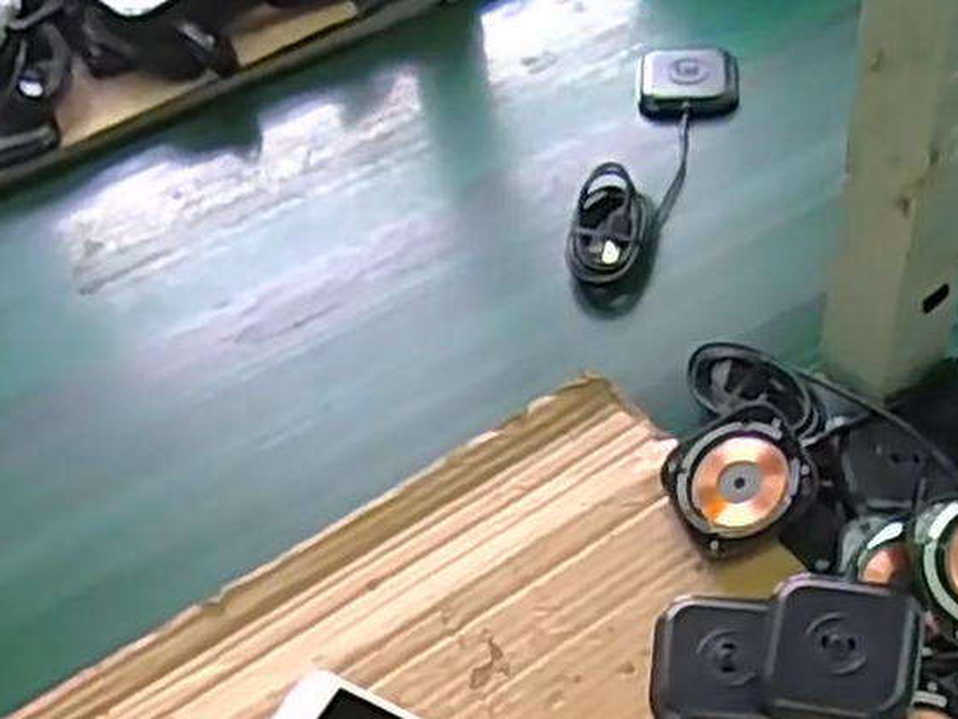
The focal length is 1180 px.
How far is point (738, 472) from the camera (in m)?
0.497
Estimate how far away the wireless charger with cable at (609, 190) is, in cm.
66.6
